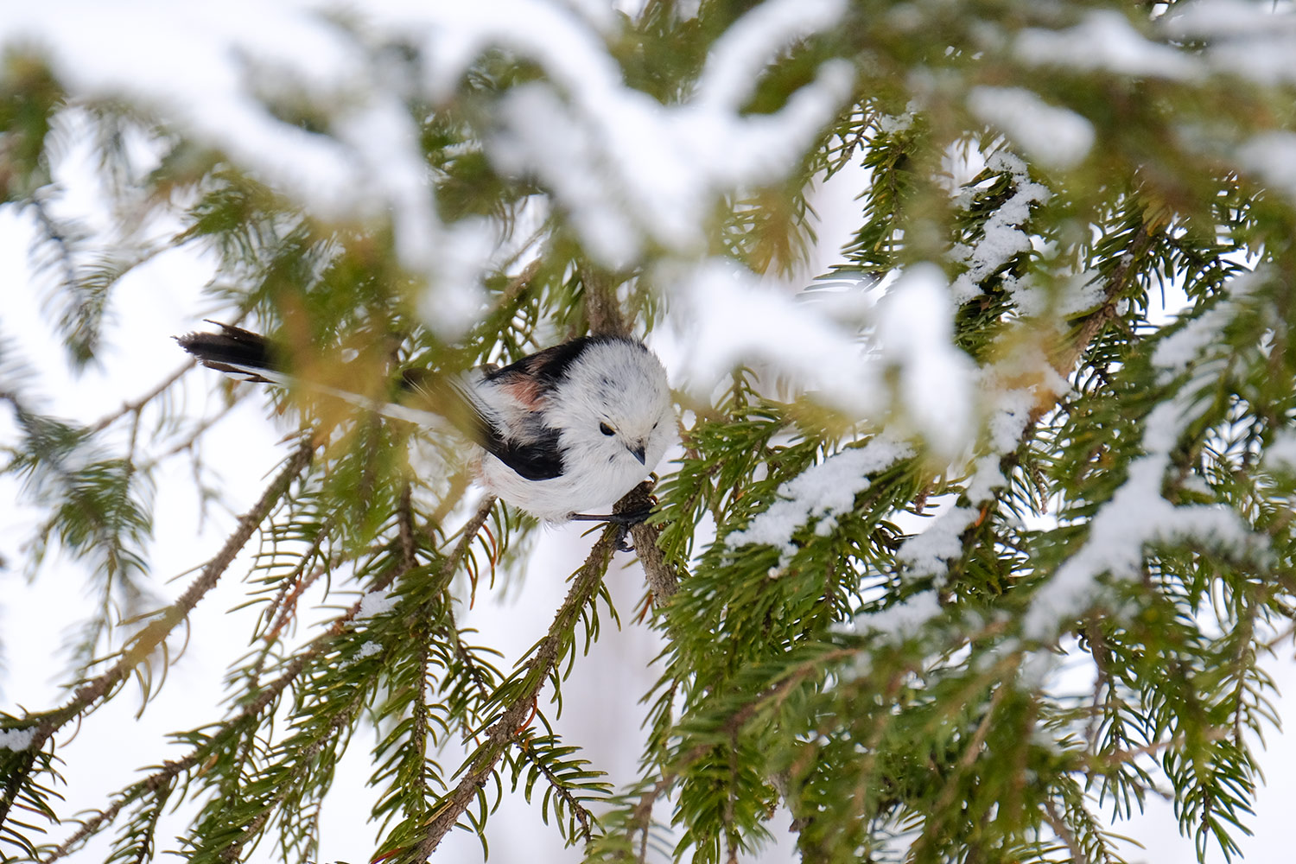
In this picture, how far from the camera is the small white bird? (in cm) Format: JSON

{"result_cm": 26.2}

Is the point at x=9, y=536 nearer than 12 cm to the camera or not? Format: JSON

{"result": false}

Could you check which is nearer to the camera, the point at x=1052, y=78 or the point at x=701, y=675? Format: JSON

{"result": "point at x=1052, y=78"}

